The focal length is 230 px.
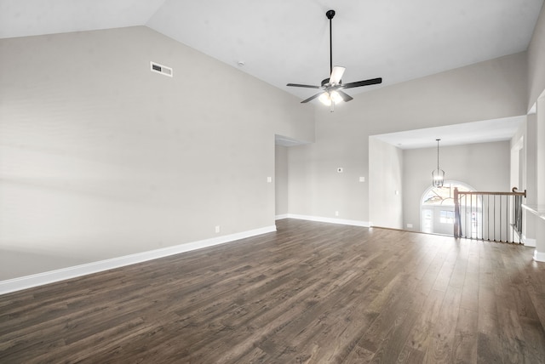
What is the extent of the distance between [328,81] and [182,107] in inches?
101

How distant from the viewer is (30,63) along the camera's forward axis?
2807 millimetres

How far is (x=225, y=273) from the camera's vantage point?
126 inches

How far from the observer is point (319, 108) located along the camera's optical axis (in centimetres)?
723

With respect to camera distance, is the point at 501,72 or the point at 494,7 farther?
the point at 501,72

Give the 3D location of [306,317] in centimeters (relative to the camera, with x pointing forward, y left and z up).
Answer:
(212, -31, -124)

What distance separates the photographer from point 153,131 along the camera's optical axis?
383 centimetres

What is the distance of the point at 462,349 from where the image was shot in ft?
5.51

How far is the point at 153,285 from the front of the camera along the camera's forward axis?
2.84 metres

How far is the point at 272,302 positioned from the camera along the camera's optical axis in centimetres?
240

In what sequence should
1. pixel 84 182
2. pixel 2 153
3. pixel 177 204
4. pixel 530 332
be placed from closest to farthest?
pixel 530 332
pixel 2 153
pixel 84 182
pixel 177 204

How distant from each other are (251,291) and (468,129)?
6.43 m

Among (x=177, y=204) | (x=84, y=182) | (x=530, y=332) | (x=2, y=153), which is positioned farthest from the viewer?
(x=177, y=204)

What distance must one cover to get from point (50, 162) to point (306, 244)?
4118 mm

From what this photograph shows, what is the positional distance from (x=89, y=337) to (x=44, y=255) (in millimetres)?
1705

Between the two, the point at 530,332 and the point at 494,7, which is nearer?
the point at 530,332

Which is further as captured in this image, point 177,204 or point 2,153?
point 177,204

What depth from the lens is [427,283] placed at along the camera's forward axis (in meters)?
2.82

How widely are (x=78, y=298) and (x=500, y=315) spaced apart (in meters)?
4.19

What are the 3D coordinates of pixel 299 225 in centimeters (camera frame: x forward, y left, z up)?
(655, -75, -123)

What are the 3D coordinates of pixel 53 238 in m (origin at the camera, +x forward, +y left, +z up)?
(2.93, 2.76, -0.71)

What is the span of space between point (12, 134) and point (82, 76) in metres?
1.10

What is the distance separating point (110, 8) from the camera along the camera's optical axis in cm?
302
